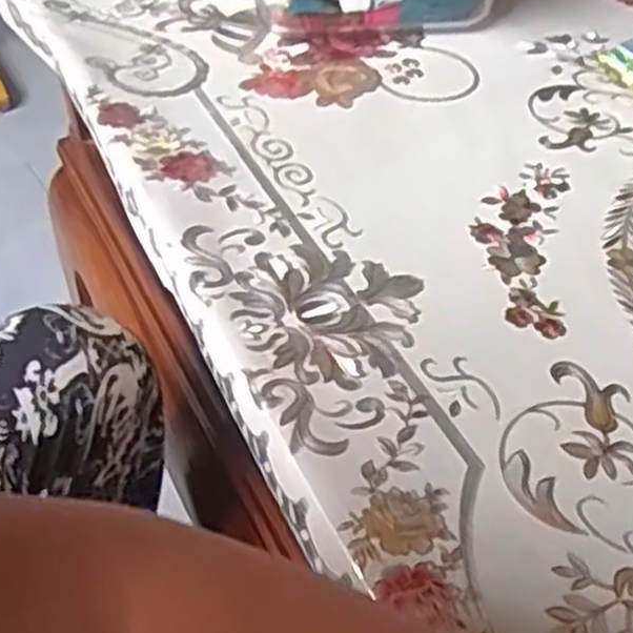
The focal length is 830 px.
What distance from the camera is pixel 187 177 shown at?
1.734 ft

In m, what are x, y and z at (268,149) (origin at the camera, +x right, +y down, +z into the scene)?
(-0.029, -0.110, 0.564)

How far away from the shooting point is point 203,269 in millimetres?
467

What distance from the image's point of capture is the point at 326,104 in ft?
2.00

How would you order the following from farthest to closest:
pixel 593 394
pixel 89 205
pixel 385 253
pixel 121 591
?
pixel 89 205, pixel 385 253, pixel 593 394, pixel 121 591

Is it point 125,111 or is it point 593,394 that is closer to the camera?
point 593,394

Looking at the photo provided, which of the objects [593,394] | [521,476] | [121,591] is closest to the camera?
[121,591]

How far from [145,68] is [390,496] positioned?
0.40 metres

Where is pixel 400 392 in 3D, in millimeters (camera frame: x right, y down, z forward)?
(42, 38, 409)

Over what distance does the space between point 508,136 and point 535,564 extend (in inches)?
13.42

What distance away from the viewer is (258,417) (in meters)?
0.40

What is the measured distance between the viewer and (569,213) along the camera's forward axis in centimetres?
52.0

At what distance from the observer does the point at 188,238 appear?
0.48m

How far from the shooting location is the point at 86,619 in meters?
0.20

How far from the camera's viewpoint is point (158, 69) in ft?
2.06

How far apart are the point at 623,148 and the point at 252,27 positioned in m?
0.30

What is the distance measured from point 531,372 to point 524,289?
64 millimetres

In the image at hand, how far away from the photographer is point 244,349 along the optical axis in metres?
0.43

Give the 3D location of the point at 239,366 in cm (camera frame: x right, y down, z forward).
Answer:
(-3.7, 2.6, 42.4)

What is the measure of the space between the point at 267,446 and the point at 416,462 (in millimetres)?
72

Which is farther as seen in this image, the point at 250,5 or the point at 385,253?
the point at 250,5

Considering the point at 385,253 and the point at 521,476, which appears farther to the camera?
the point at 385,253

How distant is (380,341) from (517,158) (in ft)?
0.67
